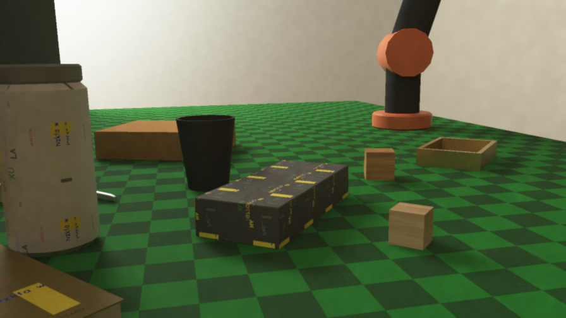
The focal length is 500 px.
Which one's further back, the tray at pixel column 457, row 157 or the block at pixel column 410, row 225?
The tray

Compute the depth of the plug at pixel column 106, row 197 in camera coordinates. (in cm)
55.9 cm

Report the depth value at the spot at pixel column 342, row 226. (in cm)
46.5 cm

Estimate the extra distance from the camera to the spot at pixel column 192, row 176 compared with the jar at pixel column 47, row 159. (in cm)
21.4 cm

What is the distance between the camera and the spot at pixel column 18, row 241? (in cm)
39.6 cm

